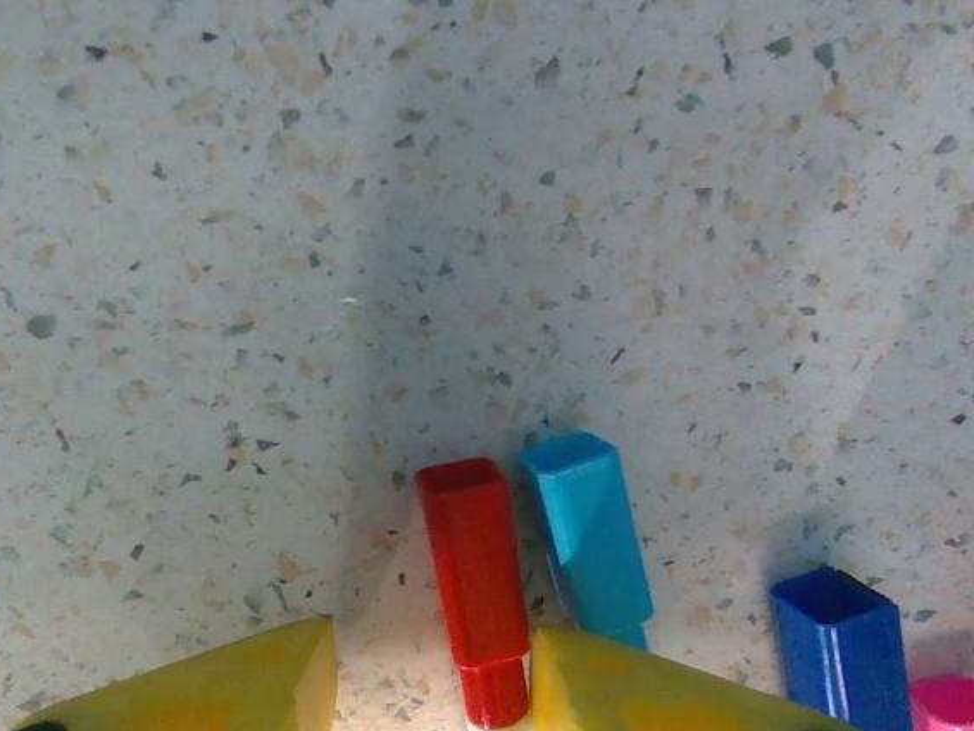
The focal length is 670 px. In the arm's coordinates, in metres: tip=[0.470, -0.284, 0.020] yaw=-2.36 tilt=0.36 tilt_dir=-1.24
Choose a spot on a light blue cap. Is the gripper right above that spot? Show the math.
Light blue cap: at (586, 526)
Spot straight below the gripper: (427, 645)
Error right in the picture: about 0.018 m
Error up in the picture: about 0.021 m
Picture right, in the arm's axes = (cos(yaw), sin(yaw)) = (cos(-2.36), sin(-2.36)) = (-0.710, -0.704)
Picture up, in the arm's axes = (-sin(yaw), cos(yaw)) = (0.704, -0.710)
Move = error right * picture right + error up * picture up = 0.018 * (-0.710, -0.704) + 0.021 * (0.704, -0.710) = (0.002, -0.028) m
Target = tip + move = (0.470, -0.284) + (0.002, -0.028) = (0.472, -0.312) m
Length of the move = sqrt(0.002^2 + (-0.028)^2) = 0.028 m
Lined up (within 0.02 m)? 0.028 >= 0.02, so no
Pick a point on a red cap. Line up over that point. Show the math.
Red cap: at (471, 562)
Spot straight below the gripper: (427, 645)
Error right in the picture: about 0.003 m
Error up in the picture: about 0.016 m
Picture right, in the arm's axes = (cos(yaw), sin(yaw)) = (cos(-2.36), sin(-2.36)) = (-0.710, -0.704)
Picture up, in the arm's axes = (-sin(yaw), cos(yaw)) = (0.704, -0.710)
Move = error right * picture right + error up * picture up = 0.003 * (-0.710, -0.704) + 0.016 * (0.704, -0.710) = (0.009, -0.013) m
Target = tip + move = (0.470, -0.284) + (0.009, -0.013) = (0.479, -0.297) m
Length of the move = sqrt(0.009^2 + (-0.013)^2) = 0.016 m
Lined up to begin with (within 0.02 m)? 0.016 < 0.02, so yes
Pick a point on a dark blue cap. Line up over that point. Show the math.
Dark blue cap: at (840, 650)
Spot straight below the gripper: (427, 645)
Error right in the picture: about 0.055 m
Error up in the picture: about 0.002 m
Picture right, in the arm's axes = (cos(yaw), sin(yaw)) = (cos(-2.36), sin(-2.36)) = (-0.710, -0.704)
Picture up, in the arm's axes = (-sin(yaw), cos(yaw)) = (0.704, -0.710)
Move = error right * picture right + error up * picture up = 0.055 * (-0.710, -0.704) + 0.002 * (0.704, -0.710) = (-0.038, -0.040) m
Target = tip + move = (0.470, -0.284) + (-0.038, -0.040) = (0.432, -0.324) m
Length of the move = sqrt((-0.038)^2 + (-0.040)^2) = 0.055 m
Lined up to begin with (within 0.02 m)? 0.055 >= 0.02, so no
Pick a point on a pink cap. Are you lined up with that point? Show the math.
Pink cap: at (942, 723)
Spot straight below the gripper: (427, 645)
Error right in the picture: about 0.077 m
Error up in the picture: about -0.013 m
Picture right, in the arm's axes = (cos(yaw), sin(yaw)) = (cos(-2.36), sin(-2.36)) = (-0.710, -0.704)
Picture up, in the arm's axes = (-sin(yaw), cos(yaw)) = (0.704, -0.710)
Move = error right * picture right + error up * picture up = 0.077 * (-0.710, -0.704) + (-0.013) * (0.704, -0.710) = (-0.064, -0.045) m
Target = tip + move = (0.470, -0.284) + (-0.064, -0.045) = (0.406, -0.329) m
Length of the move = sqrt((-0.064)^2 + (-0.045)^2) = 0.078 m
Lined up (within 0.02 m)? 0.078 >= 0.02, so no
